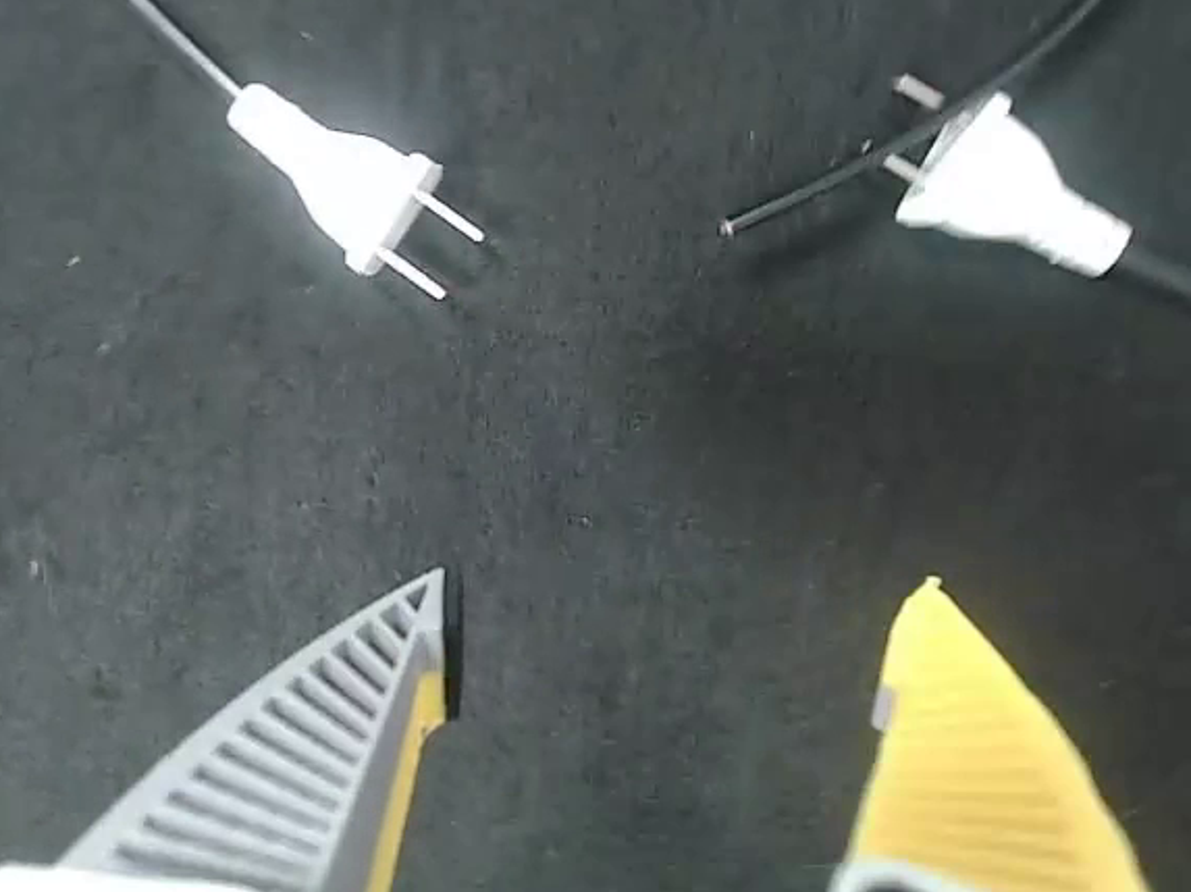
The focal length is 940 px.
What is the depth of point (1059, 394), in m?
0.18
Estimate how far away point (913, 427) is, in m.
0.18
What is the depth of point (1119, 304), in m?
0.18
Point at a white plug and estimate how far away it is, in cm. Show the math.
Pixel: (356, 184)
Edge pixels: (329, 235), (372, 138)
Apparent size = √((372 - 329)² + (235 - 138)²) = 106 px
Physical size ≈ 1.9 cm
Distance from the camera = focal length × physical size / apparent size = 940 × 1.9 / 106 = 16.8 cm
